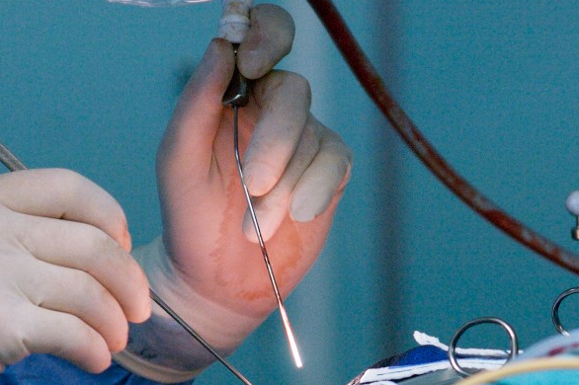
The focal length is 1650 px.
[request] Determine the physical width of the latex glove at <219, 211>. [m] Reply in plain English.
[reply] The latex glove at <219, 211>: about 0.094 m.
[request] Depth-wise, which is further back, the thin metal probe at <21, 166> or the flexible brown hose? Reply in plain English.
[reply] The flexible brown hose is more distant.
